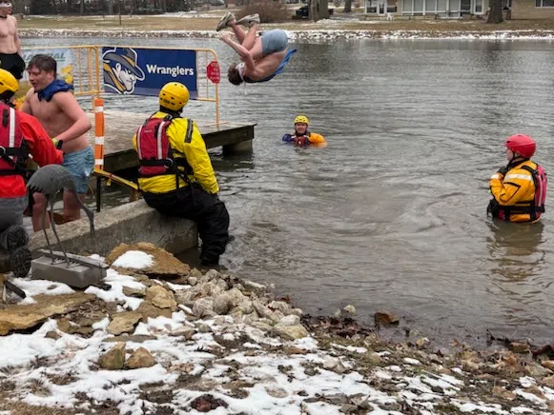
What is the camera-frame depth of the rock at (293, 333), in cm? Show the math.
Edges: (274, 333), (307, 331)
Real span across the line of sight ~ 24.9 cm
Span in the image = sqrt((307 - 274)**2 + (333 - 331)**2) = 33 px
Focal length ~ 730 px
Distance from the camera = focal length * real span / span in the image = 730 * 24.9 / 33 = 550.8 cm
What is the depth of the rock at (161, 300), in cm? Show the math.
Edges: (145, 290), (177, 306)
Real span across the line of sight ~ 27.7 cm
Span in the image = sqrt((177 - 145)**2 + (306 - 290)**2) = 36 px
Distance from the camera = focal length * real span / span in the image = 730 * 27.7 / 36 = 561.7 cm
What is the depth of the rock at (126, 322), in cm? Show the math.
Edges: (106, 326), (141, 318)
Real span across the line of sight ~ 25.2 cm
Span in the image = sqrt((141 - 106)**2 + (326 - 318)**2) = 36 px
Distance from the camera = focal length * real span / span in the image = 730 * 25.2 / 36 = 511.0 cm
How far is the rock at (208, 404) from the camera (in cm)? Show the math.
Edges: (191, 408), (221, 399)
Real span across the line of sight ~ 18.1 cm
Span in the image = sqrt((221 - 191)**2 + (408 - 399)**2) = 31 px
Distance from the camera = focal length * real span / span in the image = 730 * 18.1 / 31 = 426.2 cm
